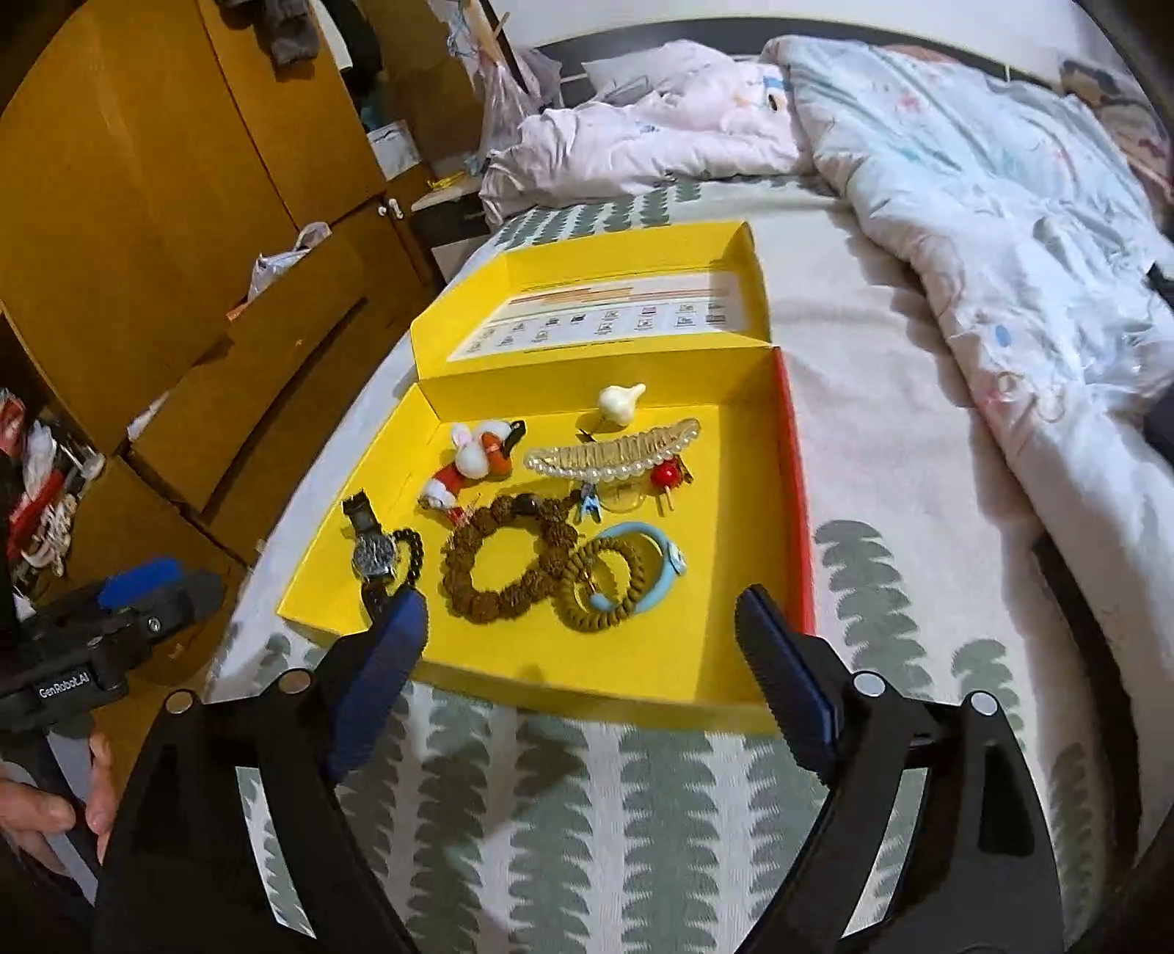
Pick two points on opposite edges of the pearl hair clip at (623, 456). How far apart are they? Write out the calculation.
True span ≈ 9.6 cm
Endpoints: (538, 473), (691, 443)
Apparent span = √((691 - 538)² + (473 - 443)²) = 156 px
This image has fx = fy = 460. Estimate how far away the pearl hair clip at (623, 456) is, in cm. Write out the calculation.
Depth = focal length · true span / apparent span = 460 · 9.6 / 156 = 28.3 cm
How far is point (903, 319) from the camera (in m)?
0.347
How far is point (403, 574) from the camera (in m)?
0.317
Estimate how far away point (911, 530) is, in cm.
23.2
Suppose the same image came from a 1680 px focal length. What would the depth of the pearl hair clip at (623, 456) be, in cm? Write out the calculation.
Depth = focal length · true span / apparent span = 1680 · 9.6 / 156 = 103.4 cm
